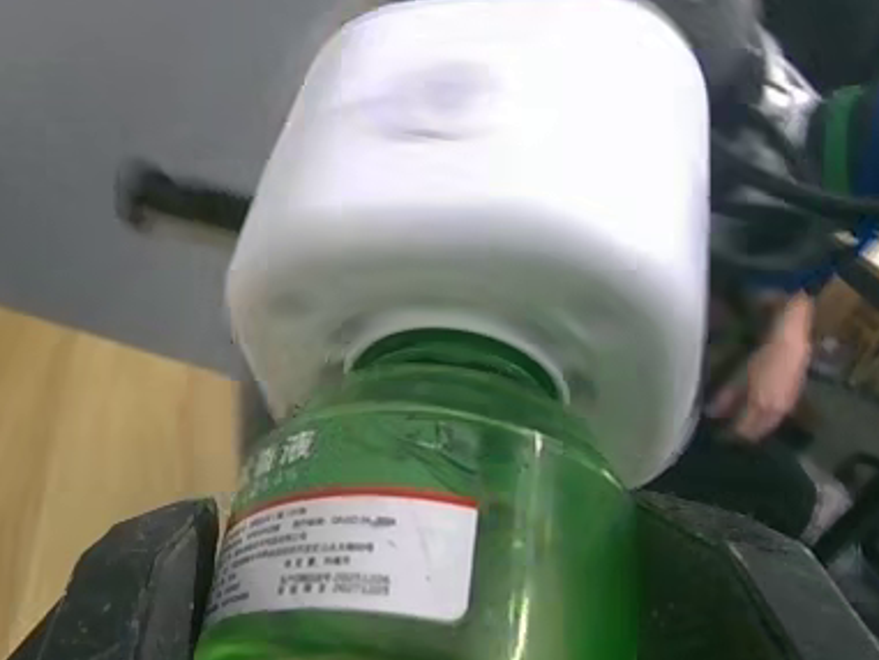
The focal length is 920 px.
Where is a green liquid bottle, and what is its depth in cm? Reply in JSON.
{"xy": [421, 621], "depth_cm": 7.3}
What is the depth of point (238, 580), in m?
0.08
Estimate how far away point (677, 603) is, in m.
0.08
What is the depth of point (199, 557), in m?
0.09
